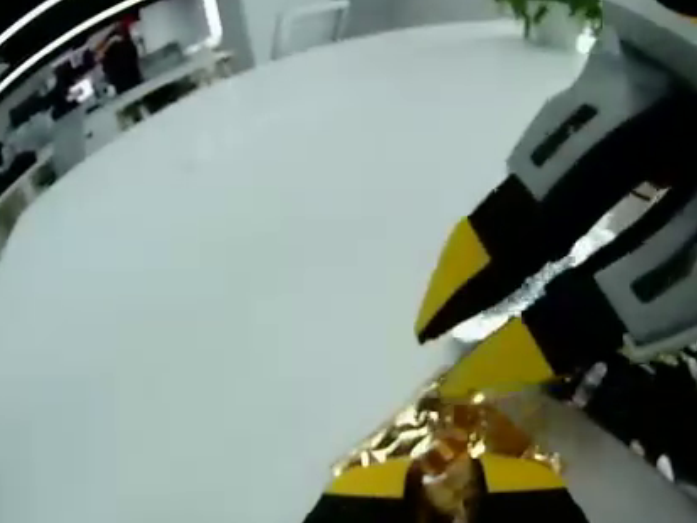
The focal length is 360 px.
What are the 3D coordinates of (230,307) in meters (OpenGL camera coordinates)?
(-0.069, -0.025, -0.200)

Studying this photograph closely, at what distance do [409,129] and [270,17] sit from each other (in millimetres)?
2616

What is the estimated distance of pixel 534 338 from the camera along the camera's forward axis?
8.4 centimetres

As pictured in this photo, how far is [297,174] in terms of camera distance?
0.986 ft

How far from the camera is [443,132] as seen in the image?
0.314 metres

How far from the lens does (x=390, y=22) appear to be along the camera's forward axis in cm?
272.9

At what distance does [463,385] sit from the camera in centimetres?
10.4

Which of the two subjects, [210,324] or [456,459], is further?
[210,324]

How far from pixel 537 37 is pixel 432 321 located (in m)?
0.926

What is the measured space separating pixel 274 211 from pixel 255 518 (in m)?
0.204

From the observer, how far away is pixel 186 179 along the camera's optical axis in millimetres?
362

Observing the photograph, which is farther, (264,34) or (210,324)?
(264,34)

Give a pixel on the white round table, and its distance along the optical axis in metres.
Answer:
(211, 316), 0.198 metres

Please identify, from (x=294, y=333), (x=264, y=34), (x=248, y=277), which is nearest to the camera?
(x=294, y=333)

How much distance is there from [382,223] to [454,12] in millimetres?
2921

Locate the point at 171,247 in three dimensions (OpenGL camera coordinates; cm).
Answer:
(-14.4, 1.4, -26.5)

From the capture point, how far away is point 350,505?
0.071m

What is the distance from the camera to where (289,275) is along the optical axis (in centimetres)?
20.7
